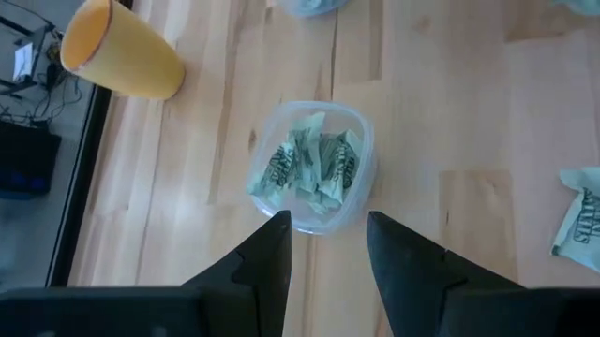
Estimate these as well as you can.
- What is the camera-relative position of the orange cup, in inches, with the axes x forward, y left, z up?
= [11.6, 7.2, 4.6]
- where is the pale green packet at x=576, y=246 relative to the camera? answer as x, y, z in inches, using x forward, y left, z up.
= [6.7, -6.1, -1.7]
